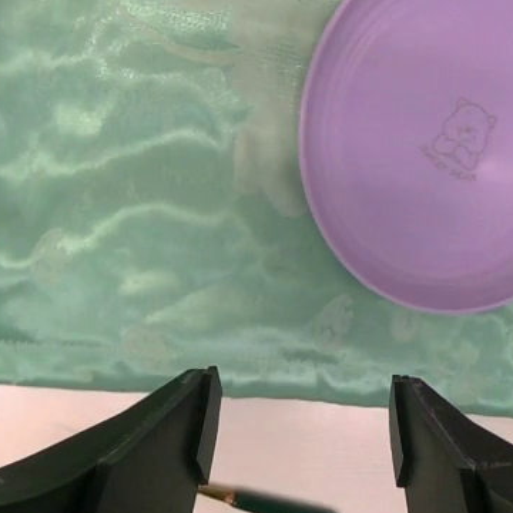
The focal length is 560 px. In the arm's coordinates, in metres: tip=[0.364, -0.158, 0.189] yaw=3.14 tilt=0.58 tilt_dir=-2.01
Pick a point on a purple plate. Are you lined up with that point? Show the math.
Purple plate: pixel (473, 133)
Spot straight below the gripper: (228, 245)
Gap right in the image ≈ 0.142 m
Gap up in the image ≈ 0.057 m
Image right, in the arm's axes = (cos(yaw), sin(yaw)) = (cos(3.14), sin(3.14)) = (-1.000, 0.002)
Image up, in the arm's axes = (-sin(yaw), cos(yaw)) = (-0.002, -1.000)
Move = gap right · image right + gap up · image up = 0.142 · (-1.000, 0.002) + 0.057 · (-0.002, -1.000) = (-0.142, -0.057) m
New position = tip + move = (0.364, -0.158) + (-0.142, -0.057) = (0.222, -0.215) m
Length of the move = √((-0.142)² + (-0.057)²) = 0.153 m
Lined up (within 0.02 m)? 0.153 ≥ 0.02, so no
